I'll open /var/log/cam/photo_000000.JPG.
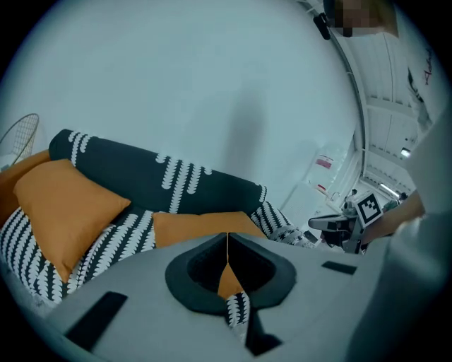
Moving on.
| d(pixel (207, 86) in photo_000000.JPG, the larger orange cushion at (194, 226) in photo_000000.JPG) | 680mm |
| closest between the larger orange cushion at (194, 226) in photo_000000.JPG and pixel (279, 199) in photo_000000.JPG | The larger orange cushion at (194, 226) in photo_000000.JPG |
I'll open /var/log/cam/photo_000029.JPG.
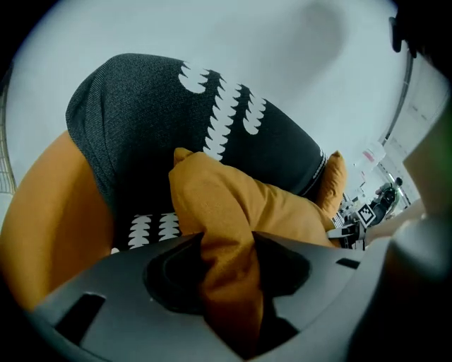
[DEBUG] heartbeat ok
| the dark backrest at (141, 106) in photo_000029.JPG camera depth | 110mm |
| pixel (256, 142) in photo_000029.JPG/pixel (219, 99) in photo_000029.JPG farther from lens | Pixel (256, 142) in photo_000029.JPG |
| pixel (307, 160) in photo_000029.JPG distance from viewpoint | 350mm |
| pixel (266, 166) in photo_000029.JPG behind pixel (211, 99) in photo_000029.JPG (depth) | 122mm |
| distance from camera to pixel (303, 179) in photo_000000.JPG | 1022mm |
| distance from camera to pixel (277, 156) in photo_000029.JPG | 266mm |
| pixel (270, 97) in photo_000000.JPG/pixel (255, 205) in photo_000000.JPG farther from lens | Pixel (255, 205) in photo_000000.JPG |
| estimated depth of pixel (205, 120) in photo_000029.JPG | 164mm |
